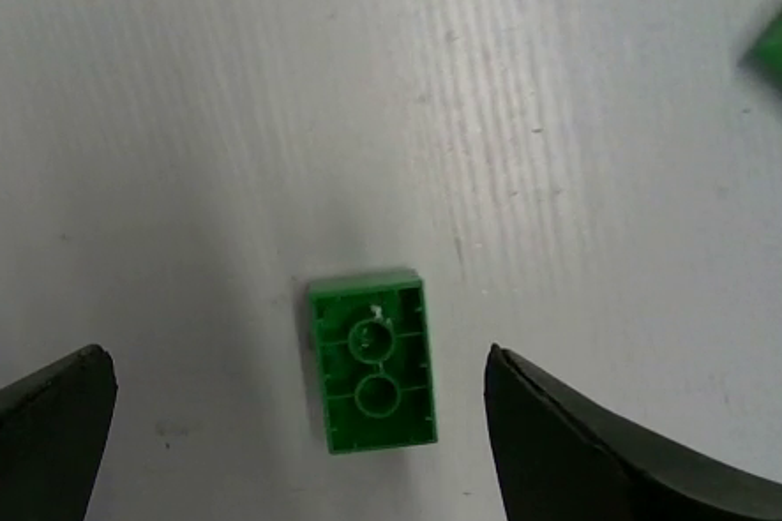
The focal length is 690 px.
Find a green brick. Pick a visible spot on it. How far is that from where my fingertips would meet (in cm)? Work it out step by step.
Where the fingertips would meet: at (297, 363), depth ≈ 14.9 cm
Green brick: at (368, 318), depth ≈ 19.2 cm
Ahead = object depth − fingertip depth = 19.2 − 14.9 = 4.3 cm
Right of the fingertips ≈ 1.8 cm
Down from the fingertips ≈ -0.7 cm
Total distance = √(ahead² + right² + down²) = √(4.3² + 1.8² + (-0.7)²) = 4.7 cm
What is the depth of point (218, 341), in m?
0.215
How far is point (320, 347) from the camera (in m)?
0.193
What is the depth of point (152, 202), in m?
0.206
